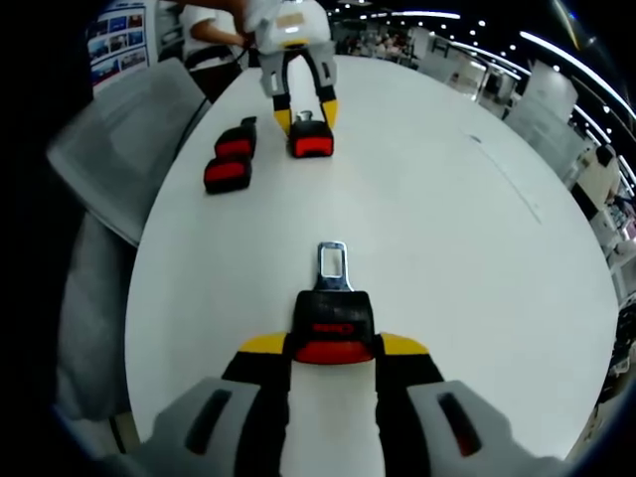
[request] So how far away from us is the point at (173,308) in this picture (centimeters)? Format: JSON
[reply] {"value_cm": 13.6}
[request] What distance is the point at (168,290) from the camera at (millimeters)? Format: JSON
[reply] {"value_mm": 144}
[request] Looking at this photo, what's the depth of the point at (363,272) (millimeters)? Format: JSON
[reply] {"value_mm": 165}
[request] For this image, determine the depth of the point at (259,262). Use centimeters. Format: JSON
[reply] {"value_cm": 16.5}
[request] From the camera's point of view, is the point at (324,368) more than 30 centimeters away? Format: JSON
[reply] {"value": false}
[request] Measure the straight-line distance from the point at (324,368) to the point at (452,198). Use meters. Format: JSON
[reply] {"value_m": 0.236}
